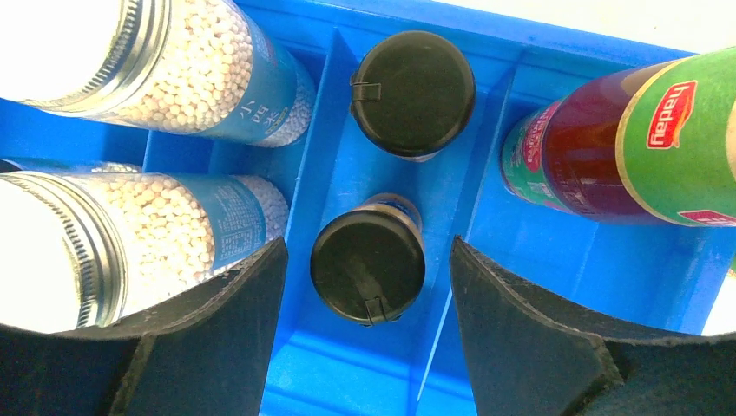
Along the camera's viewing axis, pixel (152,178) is 14 centimeters out.
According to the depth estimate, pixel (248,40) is 14 centimeters from the camera.
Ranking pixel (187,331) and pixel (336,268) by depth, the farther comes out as pixel (336,268).
